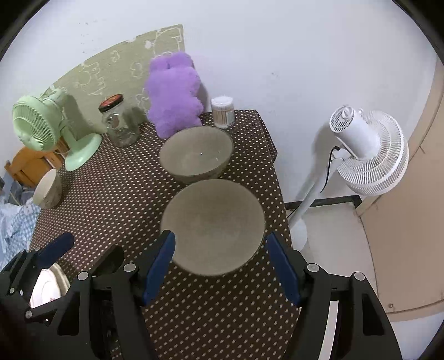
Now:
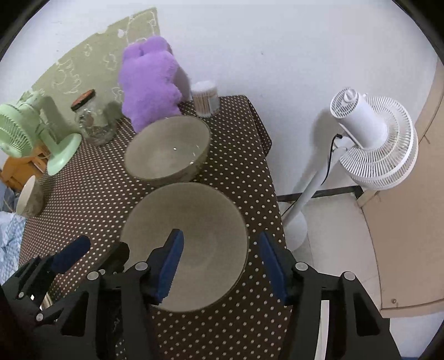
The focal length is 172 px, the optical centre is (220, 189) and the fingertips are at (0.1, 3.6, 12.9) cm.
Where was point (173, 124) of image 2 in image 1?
[200, 133]
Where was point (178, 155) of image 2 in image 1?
[204, 159]
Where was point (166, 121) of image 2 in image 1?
[194, 130]
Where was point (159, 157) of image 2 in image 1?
[188, 159]
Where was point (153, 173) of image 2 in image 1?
[186, 171]
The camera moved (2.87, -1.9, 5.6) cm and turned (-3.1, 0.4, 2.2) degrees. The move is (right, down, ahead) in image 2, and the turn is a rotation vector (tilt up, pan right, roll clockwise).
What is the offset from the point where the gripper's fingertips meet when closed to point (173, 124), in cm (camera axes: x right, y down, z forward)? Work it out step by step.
In image 1: (200, 133)
Lens distortion: too large to triangulate
Depth ≈ 24.9 cm
Right of the camera ≈ -7.4 cm
Down from the camera ≈ -10.3 cm
Offset = (right, down, depth) - fingertips = (-7.4, -10.3, 24.9) - (0.1, 3.6, 12.9) = (-7.5, -13.9, 12.0) cm
Is that point where the fingertips would close? no
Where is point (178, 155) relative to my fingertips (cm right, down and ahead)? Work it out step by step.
In image 1: (204, 159)
Lens distortion: small
Corrected for the turn = (204, 159) rotated by (3.1, -0.4, -2.2) degrees = (201, 150)
Shift in x = 201 - 178 = 23 px
Pixels from centre = 201 - 220 = -19 px
Depth = (focal length × move right - pixels from centre × move ahead) / shift = (172 × 2.87 - (-19) × 5.6) / 23 = (493.64 - (-106.4)) / 23 = 600.04 / 23 = 26.1 cm
Right of the camera ≈ -6.6 cm
Down from the camera ≈ -5.4 cm
Offset = (right, down, depth) - fingertips = (-6.6, -5.4, 26.1) - (0.1, 3.6, 12.9) = (-6.7, -9.0, 13.2) cm
Is that point where the fingertips would close? no
